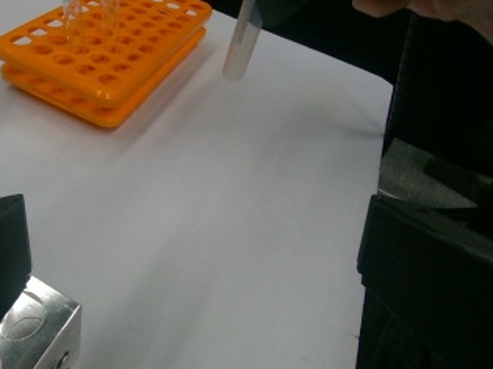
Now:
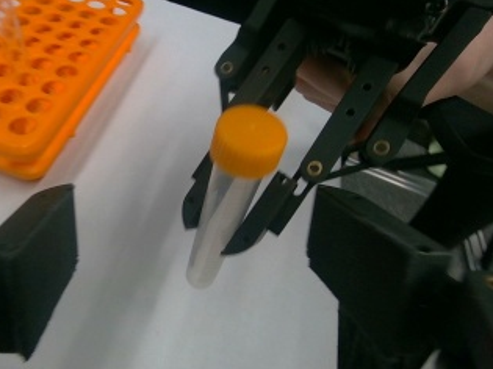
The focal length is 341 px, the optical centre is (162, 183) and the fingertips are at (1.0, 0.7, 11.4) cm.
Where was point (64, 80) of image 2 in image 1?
[144, 54]
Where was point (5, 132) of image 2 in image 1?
[95, 81]
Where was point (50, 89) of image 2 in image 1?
[132, 59]
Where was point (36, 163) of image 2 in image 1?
[114, 114]
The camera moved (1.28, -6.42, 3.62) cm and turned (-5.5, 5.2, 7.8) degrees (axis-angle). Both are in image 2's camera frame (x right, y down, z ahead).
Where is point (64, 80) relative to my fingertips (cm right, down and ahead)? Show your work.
Same point in image 1: (144, 54)
Lens distortion: small
Corrected for the turn = (144, 54) rotated by (5.5, -5.2, -7.8) degrees = (91, 19)
Shift in y = 19 - 80 = -61 px
Pixels from centre = 19 - 183 = -164 px
Depth = (focal length * move down - pixels from centre * move ahead) / shift = (341 * (-6.42) - (-164) * 3.62) / (-61) = (-2189.22 - (-593.68)) / (-61) = -1595.54 / (-61) = 26.2 cm
Right of the camera = (x - centre x) * depth / focal length = (64 - 162) * 26.2 / 341 = -7.5 cm
Down from the camera = (y - centre y) * depth / focal length = (80 - 183) * 26.2 / 341 = -7.9 cm
From the fingertips = (right, down, depth) - fingertips = (-7.5, -7.9, 26.2) - (1.0, 0.7, 11.4) = (-8.5, -8.6, 14.8) cm
Between the fingers? no
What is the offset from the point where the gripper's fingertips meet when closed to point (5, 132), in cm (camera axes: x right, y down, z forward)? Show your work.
Same point in image 1: (95, 81)
Lens distortion: small
Corrected for the turn = (95, 81) rotated by (5.5, -5.2, -7.8) degrees = (43, 54)
Shift in y = 54 - 132 = -78 px
Pixels from centre = 54 - 183 = -129 px
Depth = (focal length * move down - pixels from centre * move ahead) / shift = (341 * (-6.42) - (-129) * 3.62) / (-78) = (-2189.22 - (-466.98)) / (-78) = -1722.24 / (-78) = 22.1 cm
Right of the camera = (x - centre x) * depth / focal length = (5 - 162) * 22.1 / 341 = -10.2 cm
Down from the camera = (y - centre y) * depth / focal length = (132 - 183) * 22.1 / 341 = -3.3 cm
From the fingertips = (right, down, depth) - fingertips = (-10.2, -3.3, 22.1) - (1.0, 0.7, 11.4) = (-11.2, -4.0, 10.7) cm
Between the fingers? no
